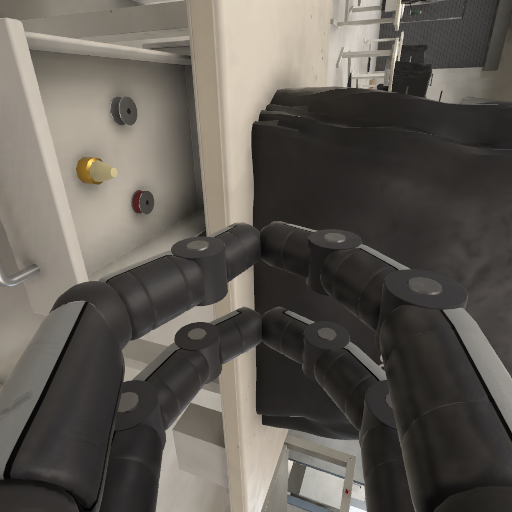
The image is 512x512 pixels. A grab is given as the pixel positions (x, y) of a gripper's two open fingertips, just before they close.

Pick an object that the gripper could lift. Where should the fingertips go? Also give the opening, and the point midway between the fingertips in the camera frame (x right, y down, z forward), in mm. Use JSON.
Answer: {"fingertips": [[65, 172], [111, 164]], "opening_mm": 57, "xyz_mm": [-157, -83, 332]}

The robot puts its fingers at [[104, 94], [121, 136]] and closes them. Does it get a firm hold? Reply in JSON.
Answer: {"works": false, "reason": "slips"}

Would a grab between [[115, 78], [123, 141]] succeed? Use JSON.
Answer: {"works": true}

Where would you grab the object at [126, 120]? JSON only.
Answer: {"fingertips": [[117, 85], [124, 135]]}

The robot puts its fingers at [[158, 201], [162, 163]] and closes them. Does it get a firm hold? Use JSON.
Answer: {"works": false, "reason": "misses"}

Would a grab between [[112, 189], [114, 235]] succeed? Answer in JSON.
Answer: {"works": false, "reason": "misses"}

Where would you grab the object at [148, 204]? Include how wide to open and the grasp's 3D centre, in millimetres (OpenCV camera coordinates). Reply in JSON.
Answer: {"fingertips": [[138, 222], [141, 181]], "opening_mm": 48, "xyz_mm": [-137, -64, 413]}

